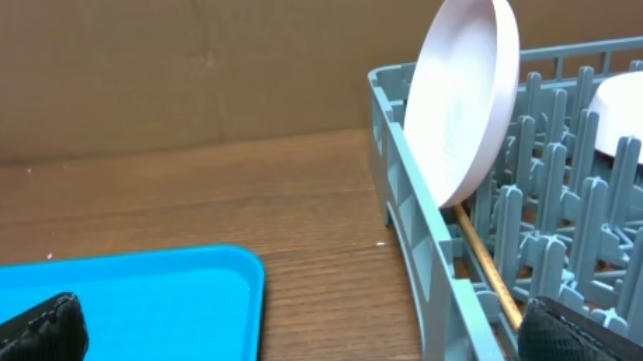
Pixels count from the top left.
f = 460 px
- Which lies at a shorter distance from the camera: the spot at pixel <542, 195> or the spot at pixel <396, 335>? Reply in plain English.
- Of the spot at pixel <542, 195> and the spot at pixel <396, 335>, the camera is closer to the spot at pixel <396, 335>.
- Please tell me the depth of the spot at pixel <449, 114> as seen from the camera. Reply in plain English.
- Along the camera's viewing axis, the spot at pixel <449, 114> is 39.6 cm out.
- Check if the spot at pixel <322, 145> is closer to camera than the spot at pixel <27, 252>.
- No.
